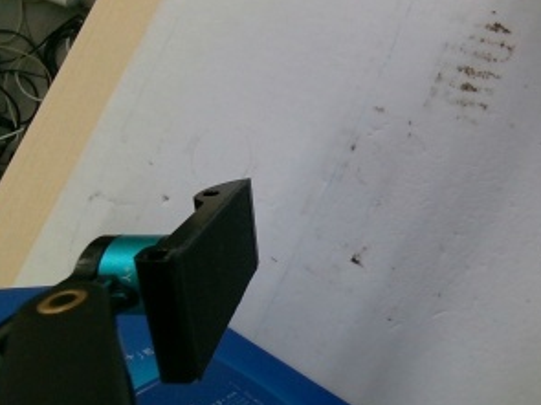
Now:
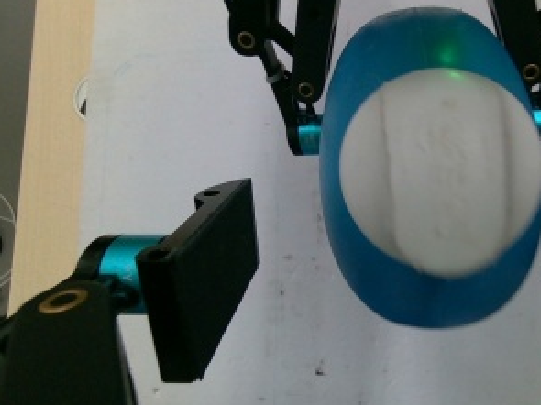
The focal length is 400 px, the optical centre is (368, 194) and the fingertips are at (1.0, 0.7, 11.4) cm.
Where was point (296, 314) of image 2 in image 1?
[359, 179]
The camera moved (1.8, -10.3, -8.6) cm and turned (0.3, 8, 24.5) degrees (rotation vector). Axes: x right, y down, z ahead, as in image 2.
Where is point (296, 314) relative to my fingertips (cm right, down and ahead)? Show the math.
In image 1: (359, 179)
Lens distortion: small
Corrected for the turn = (359, 179) rotated by (-0.3, -8, -24.5) degrees = (299, 198)
Disparity in y = 198 − 314 = -116 px
Pixels from centre = 198 − 194 = 4 px
Depth = (focal length × move down − pixels from centre × move ahead) ÷ disparity = (400 × (-10.3) − 4 × (-8.6)) ÷ (-116) = (-4120 − (-34.4)) ÷ (-116) = -4085.6 ÷ (-116) = 35.2 cm
Right of the camera = (x − centre x) × depth ÷ focal length = (296 − 368) × 35.2 ÷ 400 = -6.3 cm
Down from the camera = (y − centre y) × depth ÷ focal length = (314 − 194) × 35.2 ÷ 400 = 10.6 cm
Offset = (right, down, depth) − fingertips = (-6.3, 10.6, 35.2) − (1.0, 0.7, 11.4) = (-7.3, 9.9, 23.8) cm
Between the fingers? no
